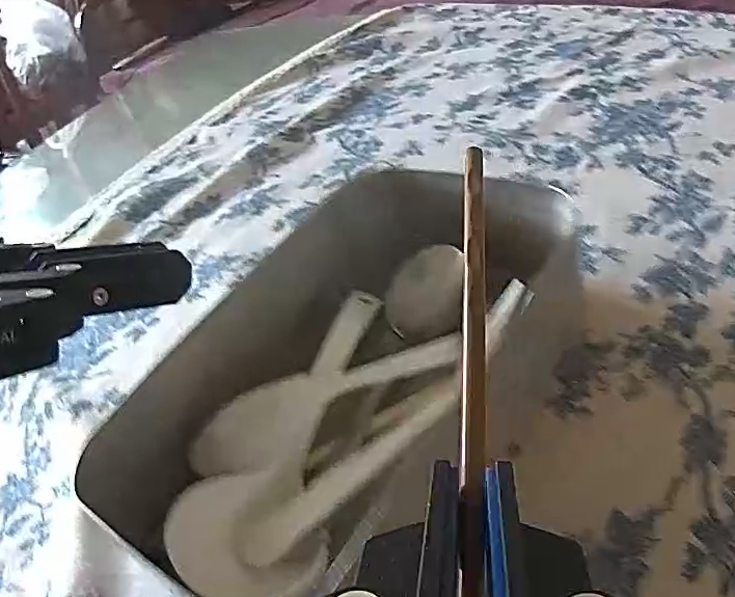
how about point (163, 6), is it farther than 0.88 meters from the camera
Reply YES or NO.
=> YES
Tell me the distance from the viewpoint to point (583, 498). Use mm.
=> Somewhere near 205 millimeters.
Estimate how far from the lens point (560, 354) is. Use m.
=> Maybe 0.252 meters.
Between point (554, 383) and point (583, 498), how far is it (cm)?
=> ~5.6 centimeters
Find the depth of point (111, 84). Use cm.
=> Around 158.4 centimeters.
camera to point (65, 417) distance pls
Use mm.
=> Depth: 314 millimeters.
